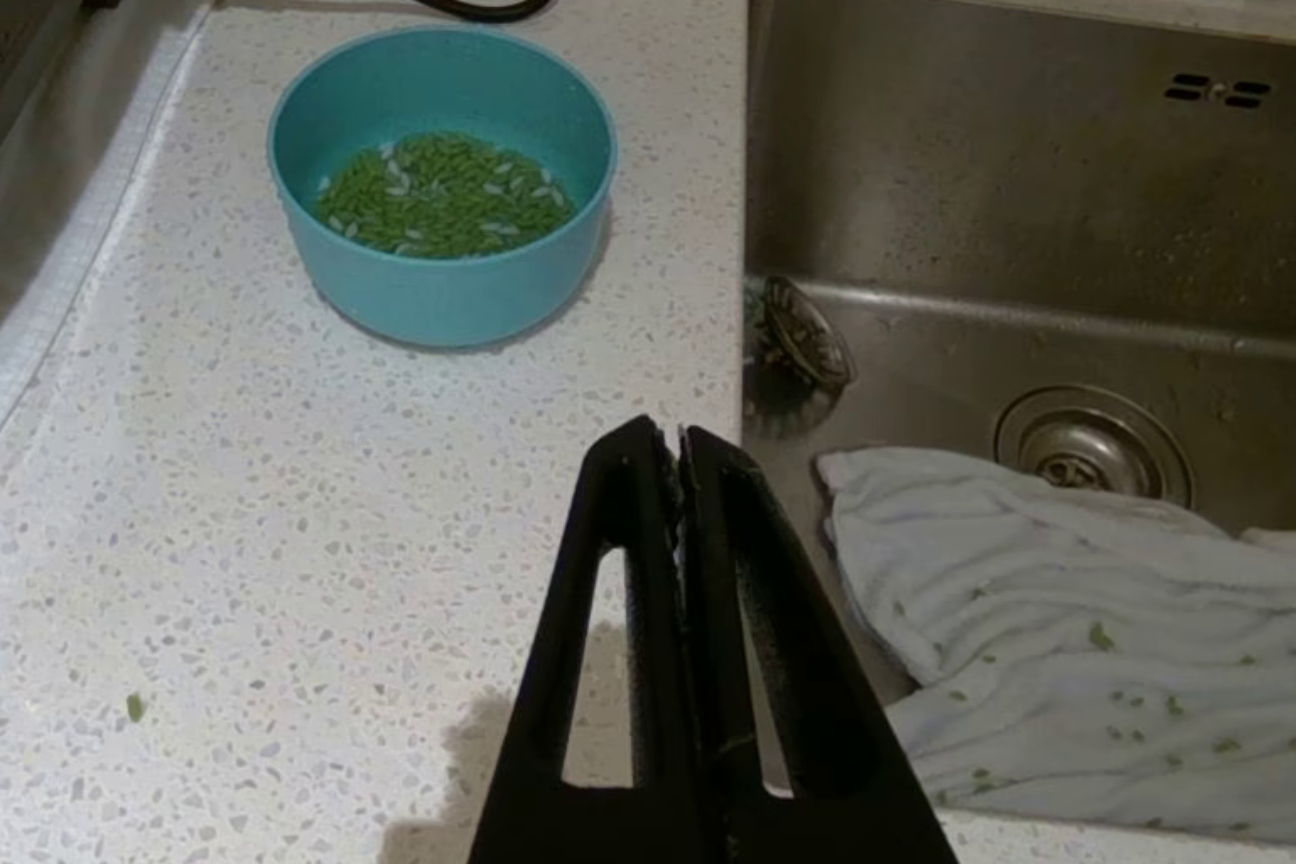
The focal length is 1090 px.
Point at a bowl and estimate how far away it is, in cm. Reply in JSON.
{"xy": [441, 178], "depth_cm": 37.8}
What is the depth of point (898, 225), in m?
0.59
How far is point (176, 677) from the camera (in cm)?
29.0
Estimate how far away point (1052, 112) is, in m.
0.53
